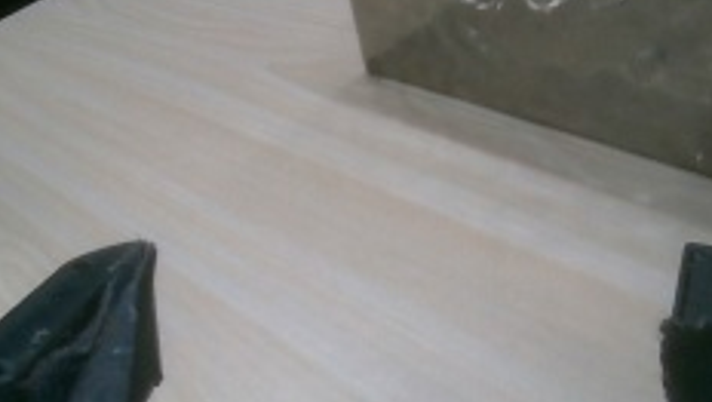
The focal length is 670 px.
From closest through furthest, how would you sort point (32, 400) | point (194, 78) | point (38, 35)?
1. point (32, 400)
2. point (194, 78)
3. point (38, 35)

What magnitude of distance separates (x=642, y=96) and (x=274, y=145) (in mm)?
166

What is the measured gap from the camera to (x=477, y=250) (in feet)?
0.818

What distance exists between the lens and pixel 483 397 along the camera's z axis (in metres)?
0.203

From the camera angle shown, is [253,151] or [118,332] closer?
[118,332]

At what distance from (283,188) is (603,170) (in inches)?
5.31

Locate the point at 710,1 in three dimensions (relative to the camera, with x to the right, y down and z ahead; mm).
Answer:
(109, -61, 208)

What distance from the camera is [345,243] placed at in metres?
0.266

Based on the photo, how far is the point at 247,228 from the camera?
11.20 inches

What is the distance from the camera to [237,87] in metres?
0.378

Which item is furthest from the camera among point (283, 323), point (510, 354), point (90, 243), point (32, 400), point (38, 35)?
point (38, 35)

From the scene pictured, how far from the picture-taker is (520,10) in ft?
0.853

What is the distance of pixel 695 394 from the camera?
0.089 meters

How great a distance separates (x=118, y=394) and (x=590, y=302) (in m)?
0.180

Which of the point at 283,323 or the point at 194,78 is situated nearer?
the point at 283,323

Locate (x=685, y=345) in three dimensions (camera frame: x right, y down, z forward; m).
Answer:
(0.045, 0.020, 0.090)

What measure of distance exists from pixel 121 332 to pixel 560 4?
21.4 cm

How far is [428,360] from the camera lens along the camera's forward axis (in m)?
0.218

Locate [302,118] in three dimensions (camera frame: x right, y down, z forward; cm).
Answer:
(-2.7, -4.2, 33.9)

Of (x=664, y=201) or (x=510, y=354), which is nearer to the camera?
(x=510, y=354)

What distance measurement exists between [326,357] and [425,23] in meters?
0.158

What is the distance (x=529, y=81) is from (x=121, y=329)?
0.233m

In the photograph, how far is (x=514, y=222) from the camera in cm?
25.6
